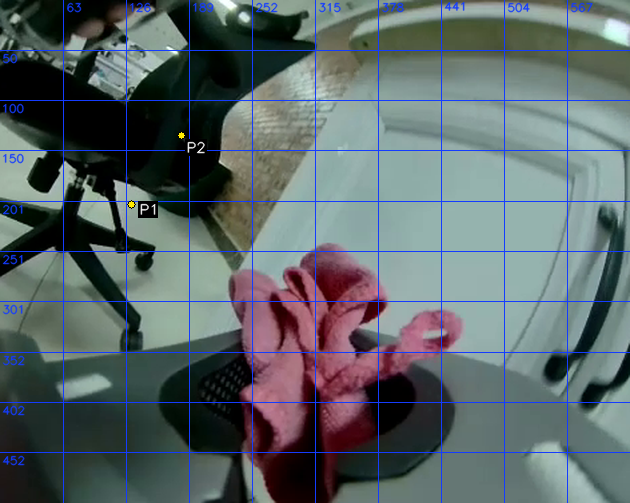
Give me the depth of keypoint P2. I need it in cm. 26.7
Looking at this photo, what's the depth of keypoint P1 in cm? 99.7
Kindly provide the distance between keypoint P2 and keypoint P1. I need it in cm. 120.9
